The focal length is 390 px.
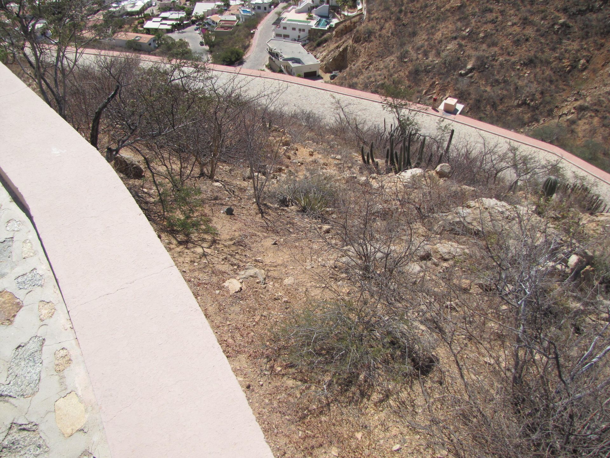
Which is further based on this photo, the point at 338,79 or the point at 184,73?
the point at 338,79

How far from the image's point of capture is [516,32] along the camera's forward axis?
21.3m

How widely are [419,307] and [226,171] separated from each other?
4384mm

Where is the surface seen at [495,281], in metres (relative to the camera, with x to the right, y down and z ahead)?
(1.67, 0.46, 3.39)

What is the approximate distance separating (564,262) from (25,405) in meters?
5.31

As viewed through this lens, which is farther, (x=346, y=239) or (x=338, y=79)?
(x=338, y=79)

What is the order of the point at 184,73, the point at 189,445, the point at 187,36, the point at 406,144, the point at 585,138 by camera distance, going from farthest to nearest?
the point at 187,36
the point at 585,138
the point at 406,144
the point at 184,73
the point at 189,445

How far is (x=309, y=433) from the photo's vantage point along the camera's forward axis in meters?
2.31

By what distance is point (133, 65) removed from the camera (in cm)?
1032

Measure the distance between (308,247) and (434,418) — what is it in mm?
2401

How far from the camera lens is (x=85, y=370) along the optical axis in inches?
55.0

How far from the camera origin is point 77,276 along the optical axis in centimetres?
162

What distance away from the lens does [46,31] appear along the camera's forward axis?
548cm

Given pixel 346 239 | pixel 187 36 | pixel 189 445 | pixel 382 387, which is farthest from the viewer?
pixel 187 36

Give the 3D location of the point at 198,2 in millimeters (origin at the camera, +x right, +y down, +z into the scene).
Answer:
(-16399, -34931, 59750)

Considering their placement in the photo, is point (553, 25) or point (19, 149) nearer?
point (19, 149)

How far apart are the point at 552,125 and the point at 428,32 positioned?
9.93 meters

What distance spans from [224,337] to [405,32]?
26582mm

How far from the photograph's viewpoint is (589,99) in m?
18.3

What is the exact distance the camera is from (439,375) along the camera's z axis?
2.89 m

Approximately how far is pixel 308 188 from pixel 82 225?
13.9 feet

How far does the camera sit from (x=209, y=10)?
180ft

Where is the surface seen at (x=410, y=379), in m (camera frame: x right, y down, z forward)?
(0.76, 1.09, 2.79)
